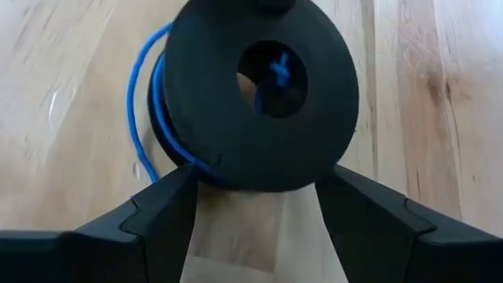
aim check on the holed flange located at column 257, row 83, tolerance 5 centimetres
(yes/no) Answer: Yes.
